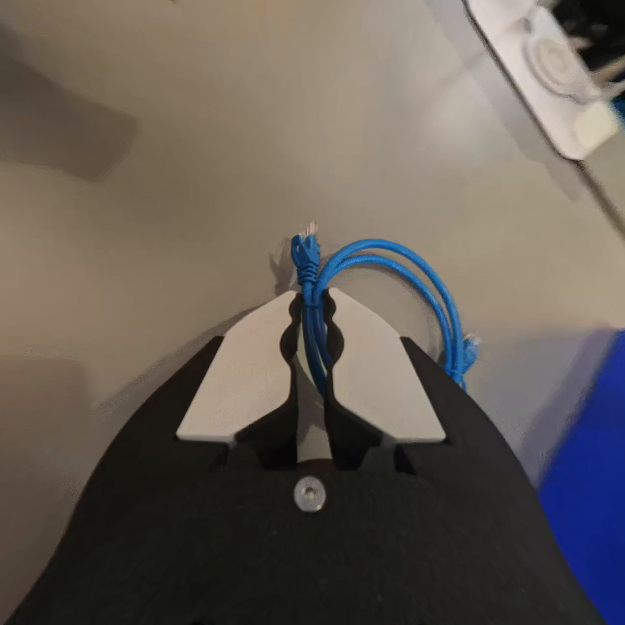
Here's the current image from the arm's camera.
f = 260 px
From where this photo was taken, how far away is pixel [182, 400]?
7.1cm or so.
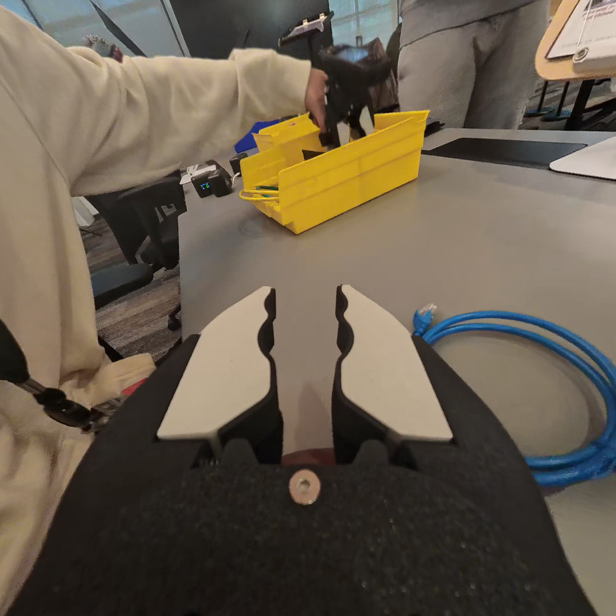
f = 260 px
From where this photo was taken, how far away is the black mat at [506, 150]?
49.2cm or so.
